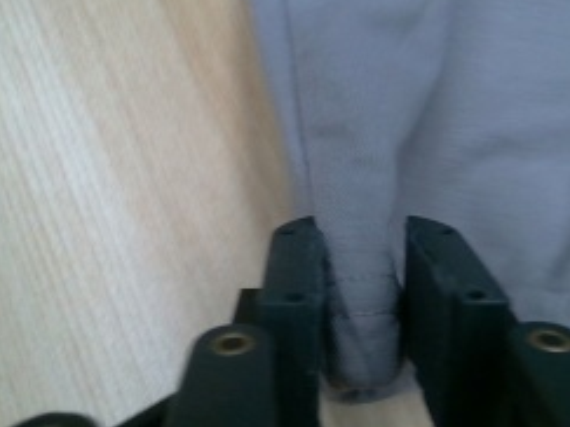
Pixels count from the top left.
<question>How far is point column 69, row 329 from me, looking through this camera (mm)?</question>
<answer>approx. 145 millimeters</answer>
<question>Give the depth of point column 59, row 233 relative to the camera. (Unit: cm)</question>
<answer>approx. 15.0 centimeters</answer>
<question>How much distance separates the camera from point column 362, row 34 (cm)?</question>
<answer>approx. 13.9 centimeters</answer>
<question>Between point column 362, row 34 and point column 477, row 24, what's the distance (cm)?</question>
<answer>approx. 4.0 centimeters</answer>
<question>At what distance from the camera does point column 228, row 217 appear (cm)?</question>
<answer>approx. 15.3 centimeters</answer>
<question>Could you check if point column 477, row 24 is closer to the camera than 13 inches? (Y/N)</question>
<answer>Y</answer>
